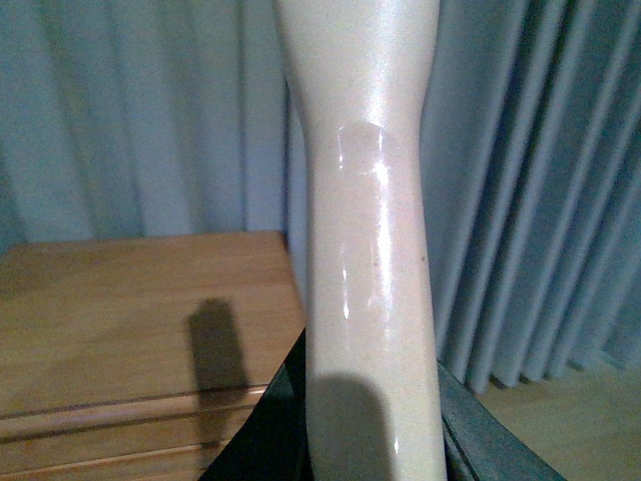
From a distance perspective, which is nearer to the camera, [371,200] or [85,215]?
[371,200]

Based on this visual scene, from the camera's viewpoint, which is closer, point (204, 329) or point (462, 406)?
point (462, 406)

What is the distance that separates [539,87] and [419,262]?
0.787m

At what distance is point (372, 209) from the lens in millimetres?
72

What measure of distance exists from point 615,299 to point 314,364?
1.241 meters

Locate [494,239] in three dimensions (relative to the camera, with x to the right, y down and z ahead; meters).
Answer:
(0.380, -0.012, 0.869)

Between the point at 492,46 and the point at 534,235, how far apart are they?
432 millimetres

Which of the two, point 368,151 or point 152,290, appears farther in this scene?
point 152,290

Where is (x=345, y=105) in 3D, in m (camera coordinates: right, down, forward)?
(0.005, -0.027, 0.078)

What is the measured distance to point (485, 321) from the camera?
3.285ft

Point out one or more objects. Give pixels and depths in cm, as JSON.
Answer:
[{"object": "glossy cream handle", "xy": [366, 230], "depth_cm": 7.1}]

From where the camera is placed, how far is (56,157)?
2.157 ft

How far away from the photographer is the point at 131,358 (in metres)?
0.464

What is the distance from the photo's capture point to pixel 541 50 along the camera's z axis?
67.1 cm

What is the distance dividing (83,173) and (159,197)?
0.128m

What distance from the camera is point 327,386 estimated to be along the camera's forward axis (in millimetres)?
66

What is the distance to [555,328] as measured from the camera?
3.420 ft

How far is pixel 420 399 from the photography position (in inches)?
2.60
